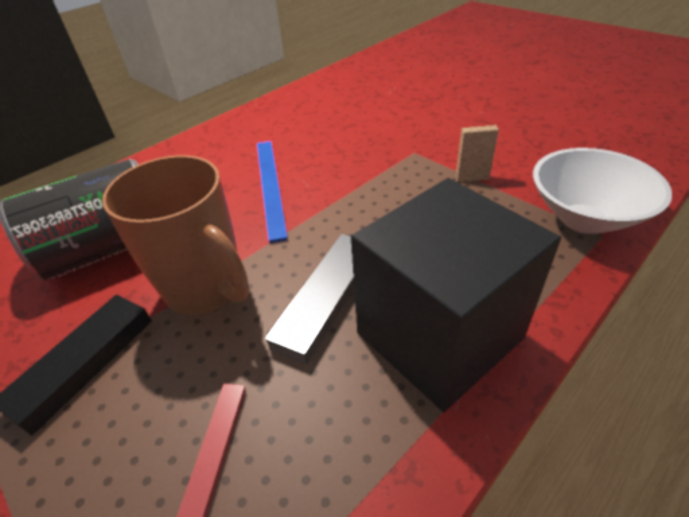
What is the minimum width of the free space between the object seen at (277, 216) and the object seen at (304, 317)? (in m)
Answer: Around 0.050 m.
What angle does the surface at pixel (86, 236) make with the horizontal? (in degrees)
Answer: Around 79 deg.
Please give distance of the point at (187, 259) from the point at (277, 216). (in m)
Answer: Around 0.139 m.
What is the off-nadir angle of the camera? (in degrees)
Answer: Around 46 deg.
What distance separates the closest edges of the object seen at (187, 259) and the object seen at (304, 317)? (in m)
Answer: Around 0.029 m.
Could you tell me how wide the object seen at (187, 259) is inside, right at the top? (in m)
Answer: Around 0.074 m.
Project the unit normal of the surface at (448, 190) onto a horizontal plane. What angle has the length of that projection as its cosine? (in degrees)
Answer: Around 90 deg.
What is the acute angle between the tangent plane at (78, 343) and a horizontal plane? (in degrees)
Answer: Around 0 deg.
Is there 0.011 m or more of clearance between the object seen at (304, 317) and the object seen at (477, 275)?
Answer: Yep.
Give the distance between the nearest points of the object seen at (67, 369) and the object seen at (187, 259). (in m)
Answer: Around 0.014 m.
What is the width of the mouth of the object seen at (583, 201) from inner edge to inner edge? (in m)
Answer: Around 0.098 m.
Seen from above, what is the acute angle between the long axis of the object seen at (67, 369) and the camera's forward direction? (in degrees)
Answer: Around 33 deg.
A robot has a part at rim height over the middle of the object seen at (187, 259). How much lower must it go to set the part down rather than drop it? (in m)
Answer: Around 0.097 m.
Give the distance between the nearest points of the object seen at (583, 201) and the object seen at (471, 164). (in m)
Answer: Around 0.046 m.
